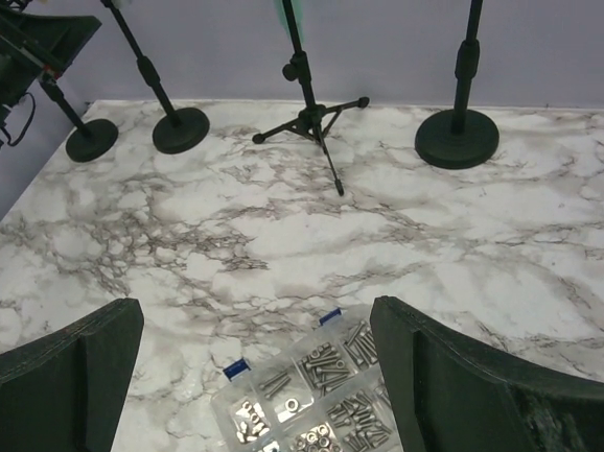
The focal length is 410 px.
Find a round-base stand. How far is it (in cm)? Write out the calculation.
Position in the image: (442, 148)
Opposite edges: (415, 139), (498, 139)
Size in the image = 498 - 415 = 83 px
Actual size: about 10.8 cm
Distance = focal length * actual size / size in the image = 410 * 10.8 / 83 = 53.3 cm
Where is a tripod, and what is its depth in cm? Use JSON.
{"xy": [305, 125], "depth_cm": 59.6}
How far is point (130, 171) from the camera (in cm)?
73.7
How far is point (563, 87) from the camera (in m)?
0.55
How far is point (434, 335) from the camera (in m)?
0.10
